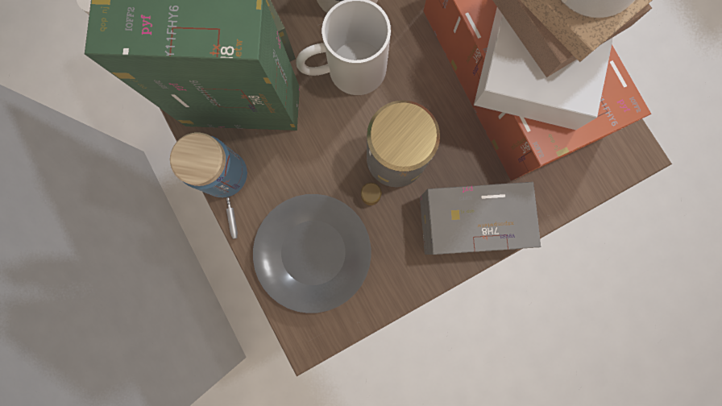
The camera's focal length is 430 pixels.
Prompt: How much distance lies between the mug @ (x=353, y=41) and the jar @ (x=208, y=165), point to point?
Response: About 25.1 cm.

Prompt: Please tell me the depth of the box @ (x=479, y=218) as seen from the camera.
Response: About 46.3 cm.

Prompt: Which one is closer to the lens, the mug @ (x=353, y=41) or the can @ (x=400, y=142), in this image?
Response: The can.

